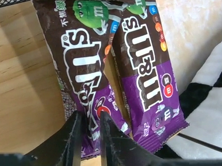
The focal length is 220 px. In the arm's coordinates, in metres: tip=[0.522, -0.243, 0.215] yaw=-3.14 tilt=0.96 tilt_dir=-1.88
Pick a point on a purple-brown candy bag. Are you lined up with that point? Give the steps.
Purple-brown candy bag: pixel (82, 64)
Going straight down, the gripper lands at: (90, 113)
Error right in the picture ≈ -0.014 m
Error up in the picture ≈ 0.030 m
Picture right, in the arm's axes = (cos(yaw), sin(yaw)) = (cos(-3.14), sin(-3.14)) = (-1.000, -0.002)
Picture up, in the arm's axes = (-sin(yaw), cos(yaw)) = (0.002, -1.000)
Move = error right × picture right + error up × picture up = -0.014 × (-1.000, -0.002) + 0.030 × (0.002, -1.000) = (0.014, -0.030) m
New position = tip + move = (0.522, -0.243) + (0.014, -0.030) = (0.536, -0.273) m
Length of the move = √(0.014² + (-0.030)²) = 0.033 m
Lined up (within 0.02 m)? 0.033 ≥ 0.02, so no
